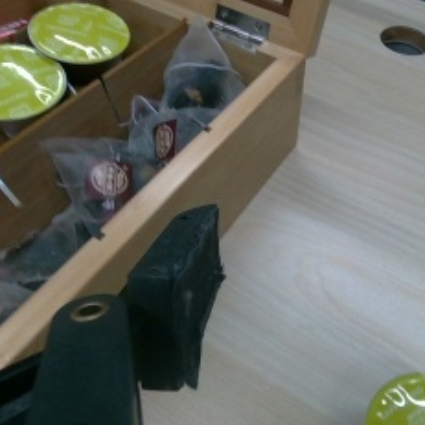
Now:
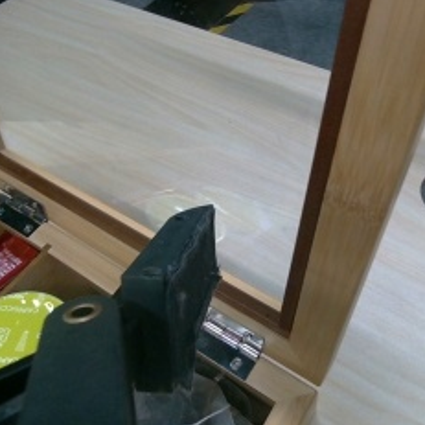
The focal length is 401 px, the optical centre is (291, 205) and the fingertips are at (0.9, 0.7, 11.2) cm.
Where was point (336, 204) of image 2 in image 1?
out of view
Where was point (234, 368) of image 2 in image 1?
[247, 46]
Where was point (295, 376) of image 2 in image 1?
[290, 51]
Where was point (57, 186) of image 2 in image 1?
out of view
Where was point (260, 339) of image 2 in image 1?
[266, 27]
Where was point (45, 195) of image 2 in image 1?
out of view
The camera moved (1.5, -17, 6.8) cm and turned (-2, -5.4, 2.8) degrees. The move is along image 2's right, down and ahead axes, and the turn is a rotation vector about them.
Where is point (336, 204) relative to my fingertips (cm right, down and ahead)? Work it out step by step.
Same point in image 1: out of view, so can't triangulate
Estimated depth ≈ 11.2 cm
Right of the camera = (x - centre x) * depth / focal length = (336 - 291) * 11.2 / 401 = 1.3 cm
Down from the camera = (y - centre y) * depth / focal length = (204 - 205) * 11.2 / 401 = 0.0 cm
Offset = (right, down, depth) - fingertips = (1.3, 0.0, 11.2) - (0.9, 0.7, 11.2) = (0.4, -0.7, 0.0) cm
Would the fingertips close on that exact spot? yes
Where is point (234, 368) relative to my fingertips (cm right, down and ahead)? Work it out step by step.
Same point in image 1: (247, 46)
Lens distortion: small
Without the rotation = (247, 46) rotated by (2, 5.4, -2.8) degrees = (276, 32)
Parallax in y = 32 - 368 = -336 px
Pixels from centre = 32 - 205 = -173 px
Depth = (focal length * move down - pixels from centre * move ahead) / parallax = (401 * (-17) - (-173) * 6.8) / (-336) = (-6817 - (-1176.4)) / (-336) = -5640.6 / (-336) = 16.8 cm
Right of the camera = (x - centre x) * depth / focal length = (234 - 291) * 16.8 / 401 = -2.4 cm
Down from the camera = (y - centre y) * depth / focal length = (368 - 205) * 16.8 / 401 = 6.8 cm
Offset = (right, down, depth) - fingertips = (-2.4, 6.8, 16.8) - (0.9, 0.7, 11.2) = (-3.3, 6.1, 5.6) cm
Would the fingertips close on that exact spot? no
